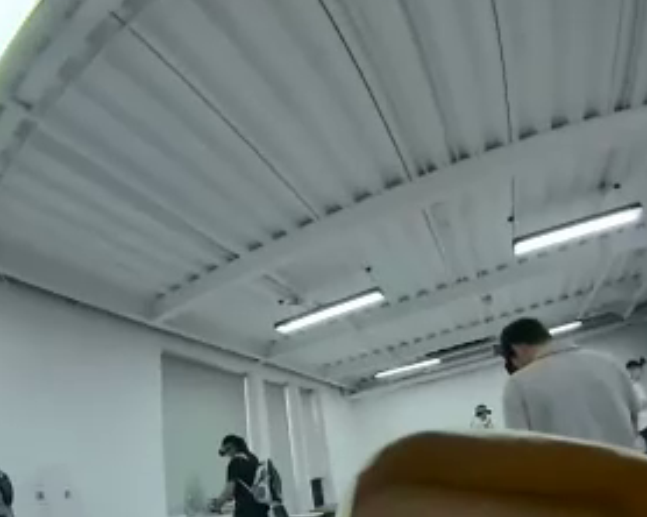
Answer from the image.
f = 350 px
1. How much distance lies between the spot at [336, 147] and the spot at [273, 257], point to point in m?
0.96 m.
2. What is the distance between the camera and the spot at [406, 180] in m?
2.41 m.
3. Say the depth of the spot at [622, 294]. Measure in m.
3.85 m.
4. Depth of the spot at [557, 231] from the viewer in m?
2.50 m.
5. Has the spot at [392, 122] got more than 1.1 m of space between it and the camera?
Yep.
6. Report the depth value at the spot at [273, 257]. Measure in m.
2.67 m.
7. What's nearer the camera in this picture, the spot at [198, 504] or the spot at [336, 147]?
The spot at [336, 147].
